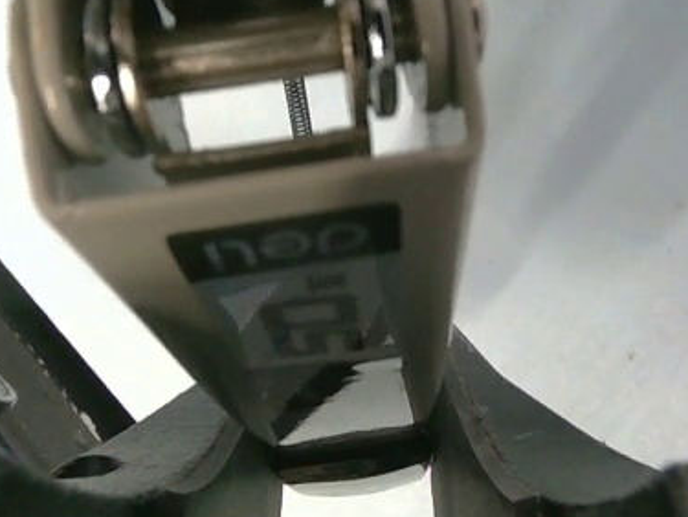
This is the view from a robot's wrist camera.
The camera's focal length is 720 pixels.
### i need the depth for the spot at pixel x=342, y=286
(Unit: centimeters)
6.5 centimeters

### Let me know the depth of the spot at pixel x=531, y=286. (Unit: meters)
0.190 meters

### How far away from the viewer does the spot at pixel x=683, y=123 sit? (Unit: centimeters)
16.3 centimeters

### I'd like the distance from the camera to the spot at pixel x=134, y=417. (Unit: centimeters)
30.1 centimeters

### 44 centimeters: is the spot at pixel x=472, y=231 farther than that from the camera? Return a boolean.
False

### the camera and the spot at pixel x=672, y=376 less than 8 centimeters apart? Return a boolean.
False

